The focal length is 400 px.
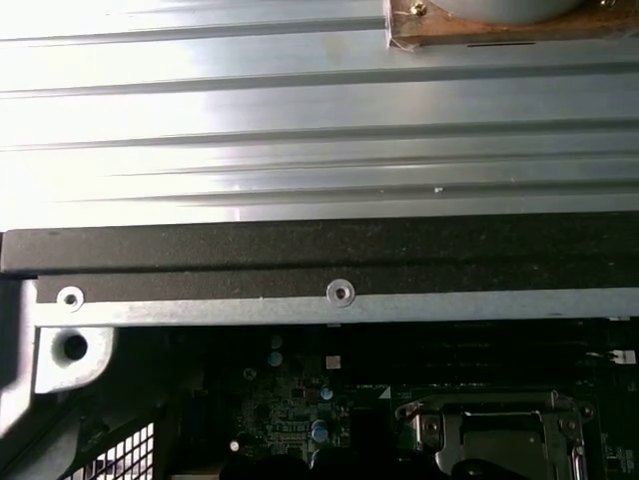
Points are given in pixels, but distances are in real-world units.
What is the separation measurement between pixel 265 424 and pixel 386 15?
263 mm

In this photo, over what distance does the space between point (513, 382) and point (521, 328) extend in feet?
0.093

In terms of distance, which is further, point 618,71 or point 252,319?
point 618,71

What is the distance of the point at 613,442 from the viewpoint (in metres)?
0.201

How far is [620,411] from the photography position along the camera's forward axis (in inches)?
8.01

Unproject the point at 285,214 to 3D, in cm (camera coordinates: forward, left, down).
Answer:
(25.2, 2.2, -1.9)

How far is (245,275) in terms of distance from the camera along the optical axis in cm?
7.2

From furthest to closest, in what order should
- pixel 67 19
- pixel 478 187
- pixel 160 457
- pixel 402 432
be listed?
pixel 67 19 → pixel 478 187 → pixel 402 432 → pixel 160 457

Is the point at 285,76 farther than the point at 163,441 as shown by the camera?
Yes

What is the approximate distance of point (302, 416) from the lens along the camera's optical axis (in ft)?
0.686

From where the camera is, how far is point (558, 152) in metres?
0.251

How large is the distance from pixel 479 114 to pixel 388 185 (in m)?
0.077

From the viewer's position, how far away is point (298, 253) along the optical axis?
7.2 centimetres

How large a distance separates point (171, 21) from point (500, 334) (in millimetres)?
293

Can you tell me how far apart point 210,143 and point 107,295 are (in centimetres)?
20.3

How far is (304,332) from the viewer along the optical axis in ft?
0.702

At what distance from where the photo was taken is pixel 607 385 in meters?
0.205

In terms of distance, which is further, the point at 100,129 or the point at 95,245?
the point at 100,129

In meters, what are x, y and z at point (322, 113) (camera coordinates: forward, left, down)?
(0.260, -0.002, -0.087)

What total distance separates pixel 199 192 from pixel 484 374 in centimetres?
20.0

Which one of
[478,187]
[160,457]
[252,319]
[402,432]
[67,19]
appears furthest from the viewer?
[67,19]

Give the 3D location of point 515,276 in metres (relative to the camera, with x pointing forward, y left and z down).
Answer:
(0.070, -0.035, 0.006)

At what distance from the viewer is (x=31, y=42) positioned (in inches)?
10.81
